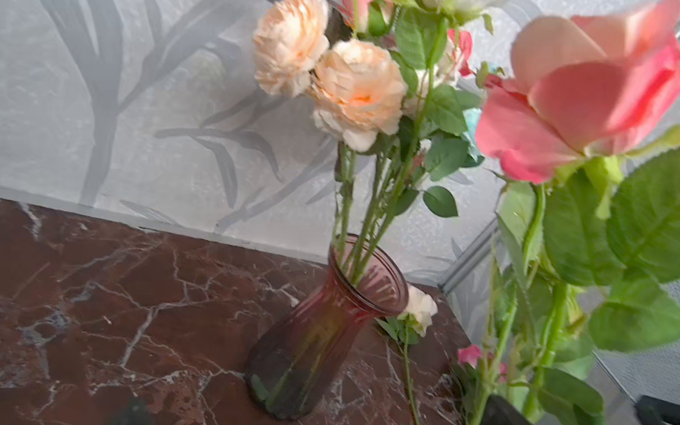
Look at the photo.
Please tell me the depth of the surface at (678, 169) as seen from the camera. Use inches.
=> About 5.9 in.
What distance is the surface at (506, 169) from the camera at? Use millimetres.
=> About 174 mm.
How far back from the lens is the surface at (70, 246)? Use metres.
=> About 0.463 m.
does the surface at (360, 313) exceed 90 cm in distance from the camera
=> No.
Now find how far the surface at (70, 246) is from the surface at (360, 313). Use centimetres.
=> About 37.6 cm.
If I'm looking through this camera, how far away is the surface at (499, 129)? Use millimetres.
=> About 181 mm.
